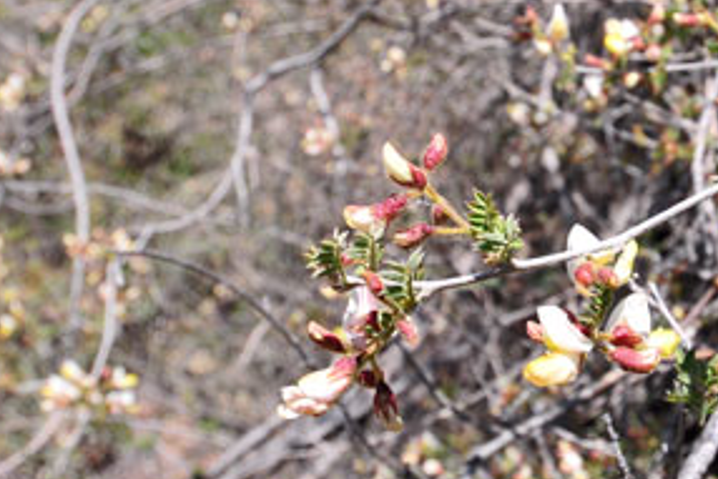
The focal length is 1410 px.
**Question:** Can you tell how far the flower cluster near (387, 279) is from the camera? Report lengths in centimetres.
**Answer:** It's 24.4 cm away.

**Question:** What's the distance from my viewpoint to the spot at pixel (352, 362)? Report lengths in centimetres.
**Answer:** I'd say 24.8 cm.

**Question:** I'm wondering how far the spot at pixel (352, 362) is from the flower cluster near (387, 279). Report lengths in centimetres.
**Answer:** That's roughly 1.7 cm.

